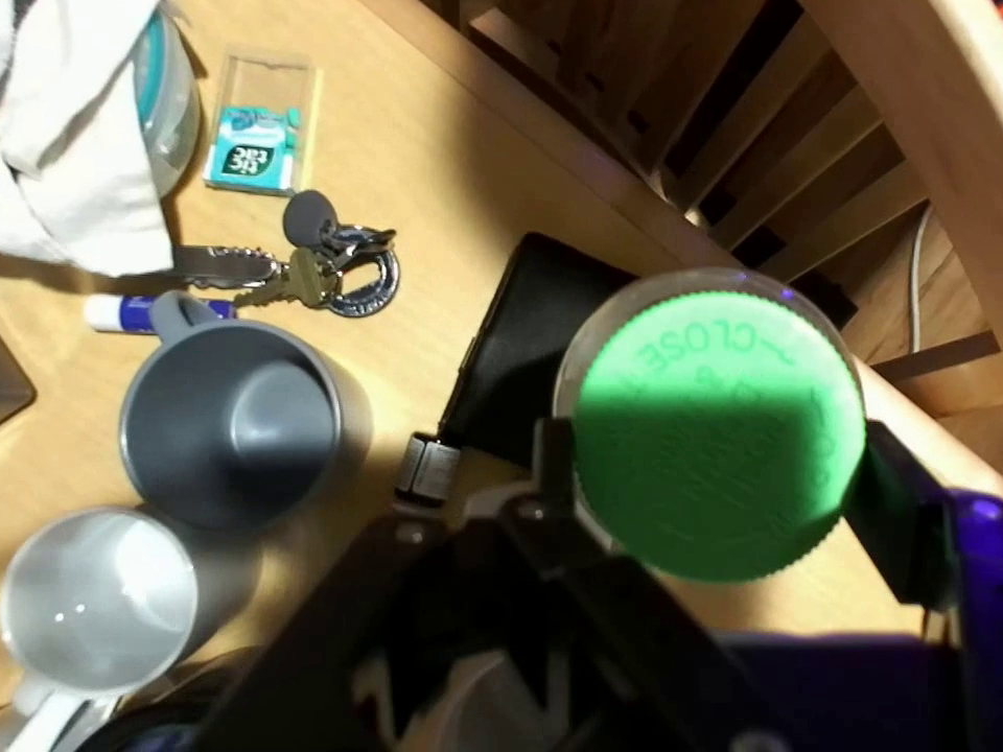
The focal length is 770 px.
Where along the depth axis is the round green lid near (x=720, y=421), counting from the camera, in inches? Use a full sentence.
From the viewpoint of this photo, the round green lid near (x=720, y=421) is 6.1 in away.
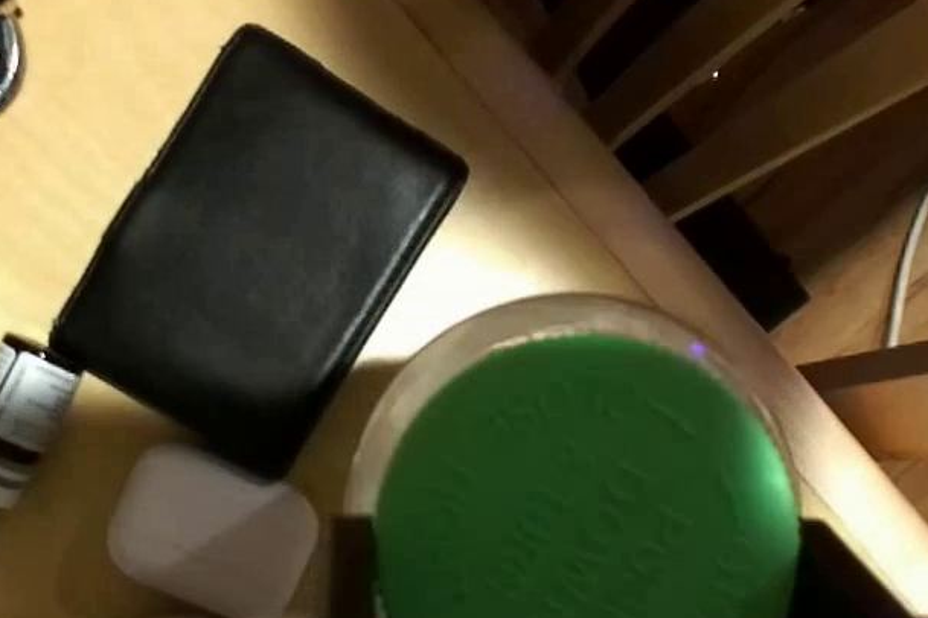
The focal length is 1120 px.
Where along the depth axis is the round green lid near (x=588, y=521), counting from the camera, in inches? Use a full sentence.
From the viewpoint of this photo, the round green lid near (x=588, y=521) is 6.2 in away.
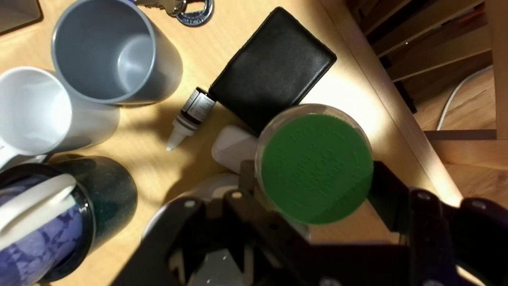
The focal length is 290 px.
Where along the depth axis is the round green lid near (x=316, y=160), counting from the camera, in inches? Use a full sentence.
From the viewpoint of this photo, the round green lid near (x=316, y=160) is 6.2 in away.
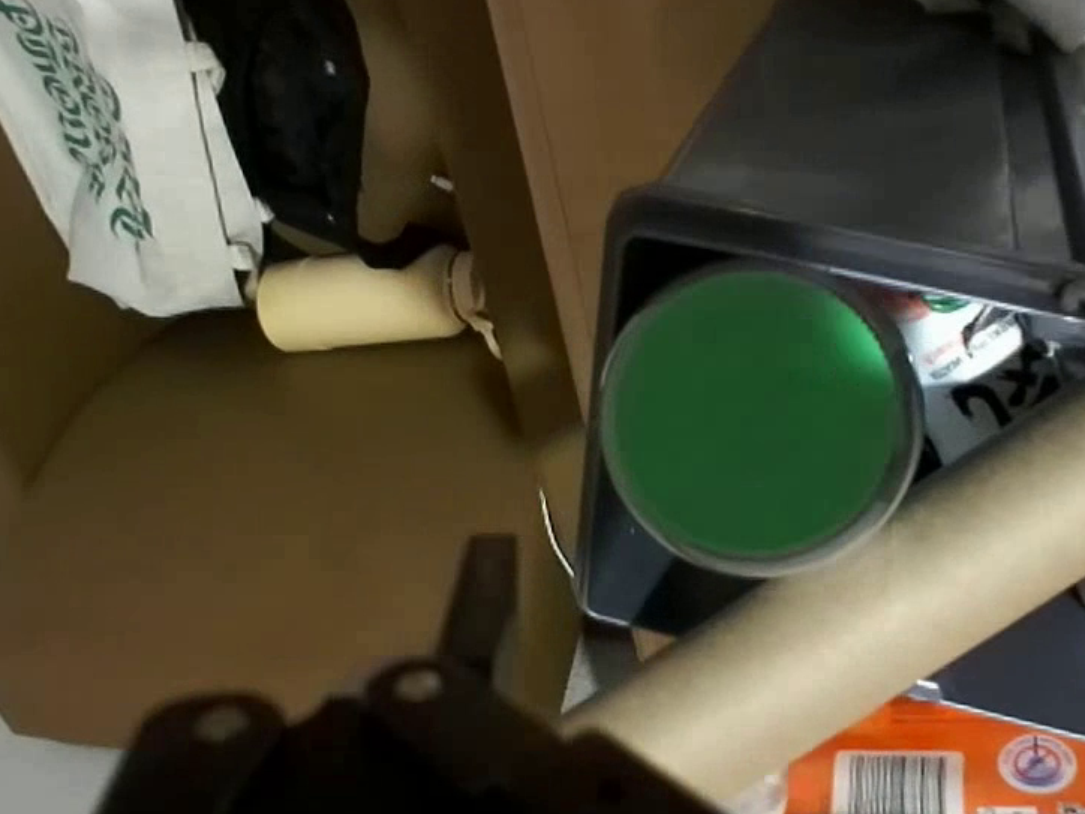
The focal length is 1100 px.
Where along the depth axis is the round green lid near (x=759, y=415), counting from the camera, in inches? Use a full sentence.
From the viewpoint of this photo, the round green lid near (x=759, y=415) is 9.3 in away.
